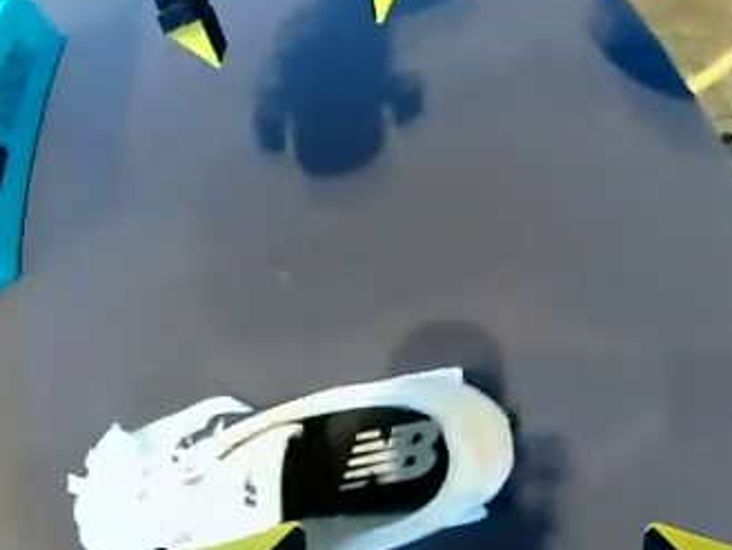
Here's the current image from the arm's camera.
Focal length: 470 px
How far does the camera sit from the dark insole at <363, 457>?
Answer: approximately 236 mm
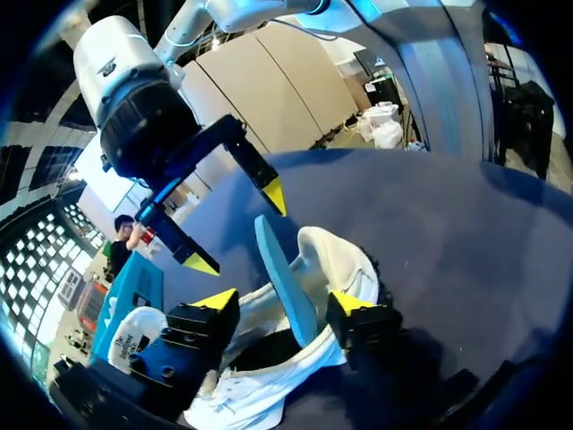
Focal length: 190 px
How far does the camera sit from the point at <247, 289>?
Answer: approximately 296 mm
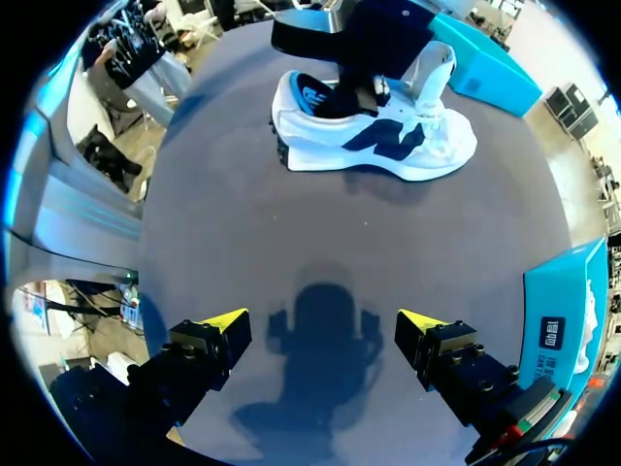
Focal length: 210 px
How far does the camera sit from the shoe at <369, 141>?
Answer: approximately 199 mm
